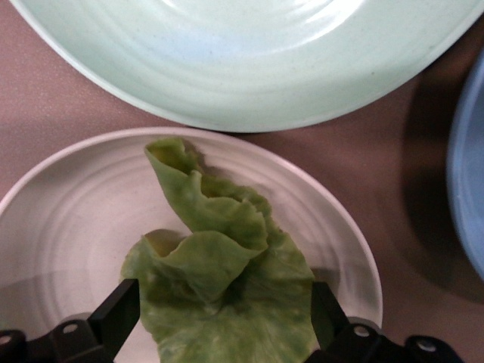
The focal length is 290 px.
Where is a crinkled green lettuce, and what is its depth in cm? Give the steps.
Position in the image: (225, 289)
Endpoints: (131, 250), (298, 250)
Apparent span = 298 − 131 = 167 px
True span ≈ 8.7 cm
Distance from the camera = focal length × true span / apparent span = 290 × 8.7 / 167 = 15.1 cm
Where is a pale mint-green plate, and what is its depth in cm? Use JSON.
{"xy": [244, 66], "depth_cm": 12.4}
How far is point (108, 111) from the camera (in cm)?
14.0
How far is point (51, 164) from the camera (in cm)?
11.9
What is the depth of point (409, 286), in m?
0.17
